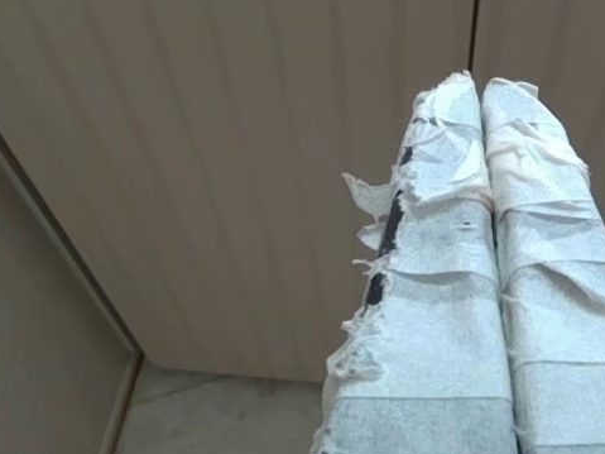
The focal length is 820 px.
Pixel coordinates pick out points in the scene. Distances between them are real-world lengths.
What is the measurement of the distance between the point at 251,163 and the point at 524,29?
30.3 centimetres

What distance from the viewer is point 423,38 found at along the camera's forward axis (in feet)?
1.908

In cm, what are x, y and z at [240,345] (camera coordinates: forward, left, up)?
(117.8, 8.1, -16.3)

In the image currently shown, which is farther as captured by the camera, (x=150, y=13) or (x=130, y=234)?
(x=130, y=234)

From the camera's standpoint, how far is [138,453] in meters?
1.287

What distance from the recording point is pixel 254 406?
1.306 m

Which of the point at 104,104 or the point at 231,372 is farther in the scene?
the point at 231,372

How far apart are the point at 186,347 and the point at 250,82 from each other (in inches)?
25.04

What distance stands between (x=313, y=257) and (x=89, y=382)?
1.455 ft

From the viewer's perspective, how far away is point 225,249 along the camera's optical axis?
0.927 meters

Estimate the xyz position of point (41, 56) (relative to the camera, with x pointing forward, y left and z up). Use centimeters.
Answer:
(67.5, 20.6, 13.7)

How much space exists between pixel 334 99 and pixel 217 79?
0.309 ft

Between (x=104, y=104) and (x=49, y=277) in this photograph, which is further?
(x=49, y=277)

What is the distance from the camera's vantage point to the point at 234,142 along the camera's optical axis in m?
0.738

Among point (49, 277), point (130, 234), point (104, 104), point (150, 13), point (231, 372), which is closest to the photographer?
point (150, 13)

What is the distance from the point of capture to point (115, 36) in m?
0.637

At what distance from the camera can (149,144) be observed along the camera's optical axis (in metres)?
0.763

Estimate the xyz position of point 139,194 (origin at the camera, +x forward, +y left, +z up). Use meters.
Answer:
(0.847, 0.159, 0.035)

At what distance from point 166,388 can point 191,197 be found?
0.580 m

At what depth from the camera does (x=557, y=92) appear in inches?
23.76

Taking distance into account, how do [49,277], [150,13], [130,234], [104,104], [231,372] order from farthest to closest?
[231,372] > [49,277] > [130,234] > [104,104] > [150,13]

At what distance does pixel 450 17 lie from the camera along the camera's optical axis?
0.556 meters

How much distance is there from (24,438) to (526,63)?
2.447 ft
